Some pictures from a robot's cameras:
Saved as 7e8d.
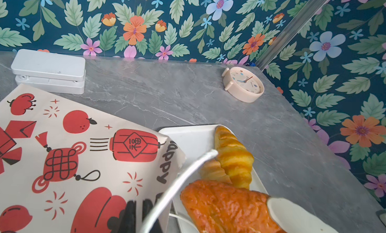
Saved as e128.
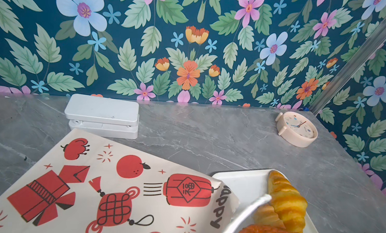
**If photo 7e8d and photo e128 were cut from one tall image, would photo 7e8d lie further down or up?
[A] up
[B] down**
[B]

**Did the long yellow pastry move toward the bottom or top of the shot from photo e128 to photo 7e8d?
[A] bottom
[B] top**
[B]

